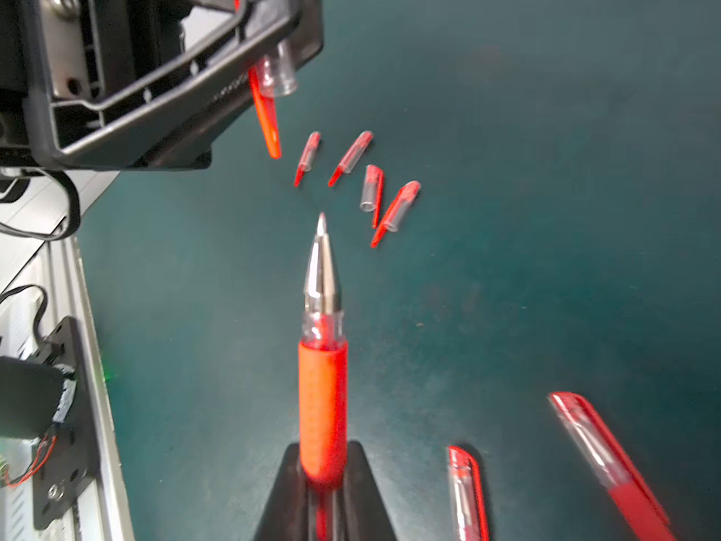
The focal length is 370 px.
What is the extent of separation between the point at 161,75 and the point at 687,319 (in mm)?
229

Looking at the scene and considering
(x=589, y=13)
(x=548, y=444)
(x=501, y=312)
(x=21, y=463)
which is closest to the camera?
(x=548, y=444)

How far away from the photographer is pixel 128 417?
11.83 inches

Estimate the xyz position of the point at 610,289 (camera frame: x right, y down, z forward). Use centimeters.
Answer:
(12.1, 0.8, 20.1)

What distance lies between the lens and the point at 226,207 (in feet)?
1.186

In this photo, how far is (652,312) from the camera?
0.190 metres

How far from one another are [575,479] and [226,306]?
0.813ft

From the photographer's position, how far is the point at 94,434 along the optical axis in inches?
11.90

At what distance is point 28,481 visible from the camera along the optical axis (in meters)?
0.316

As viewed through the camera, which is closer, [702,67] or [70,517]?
[702,67]

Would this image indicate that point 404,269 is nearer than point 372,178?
Yes

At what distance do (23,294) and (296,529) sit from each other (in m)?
0.607

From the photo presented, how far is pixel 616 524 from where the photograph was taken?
0.166 m

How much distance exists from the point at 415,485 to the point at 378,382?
0.171 feet

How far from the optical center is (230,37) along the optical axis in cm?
10.1

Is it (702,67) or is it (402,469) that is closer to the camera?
(402,469)

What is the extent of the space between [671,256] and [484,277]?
0.083 meters

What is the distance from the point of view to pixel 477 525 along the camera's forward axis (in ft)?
0.591

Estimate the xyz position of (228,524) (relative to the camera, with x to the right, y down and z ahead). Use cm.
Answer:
(-8.3, 14.6, 22.8)

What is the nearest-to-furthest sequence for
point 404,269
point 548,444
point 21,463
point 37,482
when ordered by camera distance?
point 548,444 < point 404,269 < point 37,482 < point 21,463

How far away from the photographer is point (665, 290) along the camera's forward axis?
0.192 m

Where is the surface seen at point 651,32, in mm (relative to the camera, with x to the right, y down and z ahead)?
(179, -139, 250)

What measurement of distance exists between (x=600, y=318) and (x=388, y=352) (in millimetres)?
108
